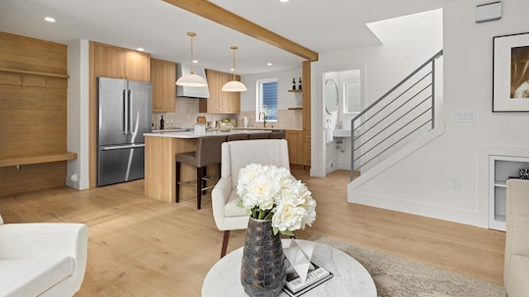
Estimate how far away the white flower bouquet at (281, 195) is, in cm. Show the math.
Opposite edges: (242, 167), (310, 226)
Actual size ≈ 37.1 cm
Size in the image = √((310 - 242)² + (226 - 167)²) = 90 px
Focal length ≈ 270 px
Depth = focal length · actual size / size in the image = 270 · 37.1 / 90 = 111.3 cm
